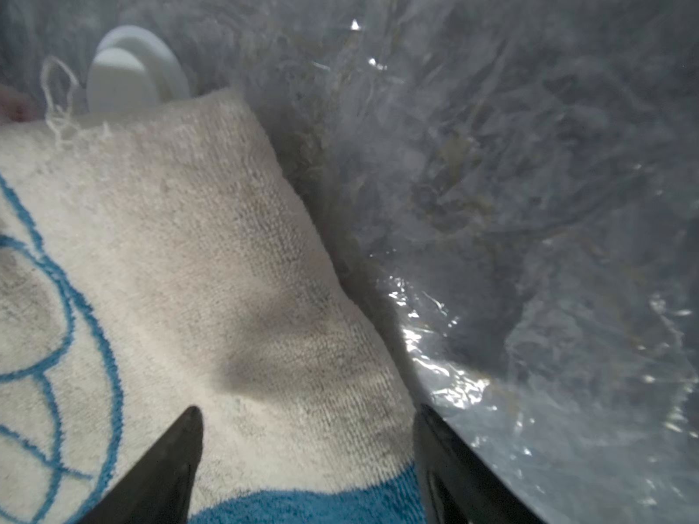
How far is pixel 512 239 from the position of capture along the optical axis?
0.100 metres

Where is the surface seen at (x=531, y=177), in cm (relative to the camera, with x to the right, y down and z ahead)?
(5.3, -2.4, 9.5)

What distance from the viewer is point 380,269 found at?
0.112 meters

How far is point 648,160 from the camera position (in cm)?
8.8

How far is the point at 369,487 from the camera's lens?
3.89 inches

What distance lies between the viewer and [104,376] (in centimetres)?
10.7

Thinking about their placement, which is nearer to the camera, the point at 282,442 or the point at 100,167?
the point at 100,167

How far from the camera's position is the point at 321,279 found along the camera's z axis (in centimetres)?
9.6

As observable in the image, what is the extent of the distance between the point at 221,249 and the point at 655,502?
0.532ft

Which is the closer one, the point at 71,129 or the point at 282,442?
the point at 71,129

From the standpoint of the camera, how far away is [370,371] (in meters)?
0.098

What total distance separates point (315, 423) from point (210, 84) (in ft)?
0.396

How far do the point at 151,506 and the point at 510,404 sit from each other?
0.115 m

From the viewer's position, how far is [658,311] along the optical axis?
0.319 feet

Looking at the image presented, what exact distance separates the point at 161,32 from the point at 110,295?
3.82 inches

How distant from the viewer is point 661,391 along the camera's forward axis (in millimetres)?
103

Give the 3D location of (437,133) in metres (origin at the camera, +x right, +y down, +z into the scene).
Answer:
(0.027, -0.038, 0.097)

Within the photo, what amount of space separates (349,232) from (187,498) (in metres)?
0.092

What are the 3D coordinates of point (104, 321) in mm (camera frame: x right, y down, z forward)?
(-91, 21, 98)

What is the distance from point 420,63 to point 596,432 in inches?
4.99
